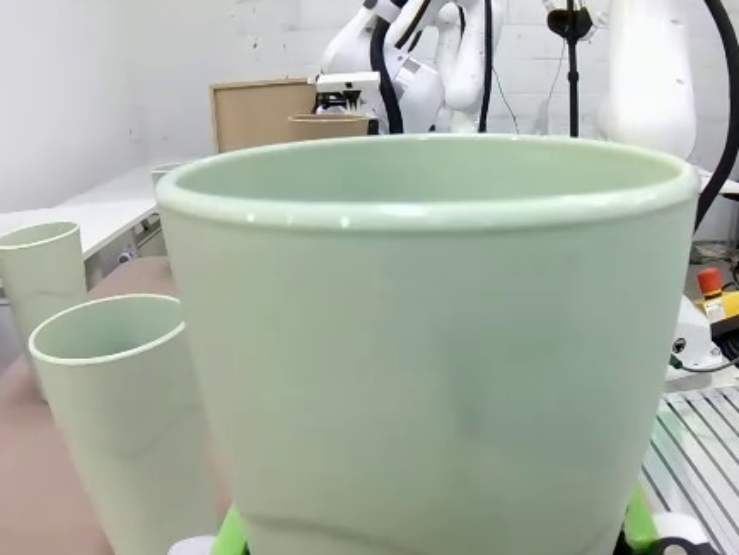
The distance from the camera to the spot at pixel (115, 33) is 116.2 inches.
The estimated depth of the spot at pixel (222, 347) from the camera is 2.8 inches.
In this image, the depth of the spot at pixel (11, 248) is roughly 18.8 inches.
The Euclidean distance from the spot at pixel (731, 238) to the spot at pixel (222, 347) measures 147.4 inches.
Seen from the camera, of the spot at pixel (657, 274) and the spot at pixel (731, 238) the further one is the spot at pixel (731, 238).
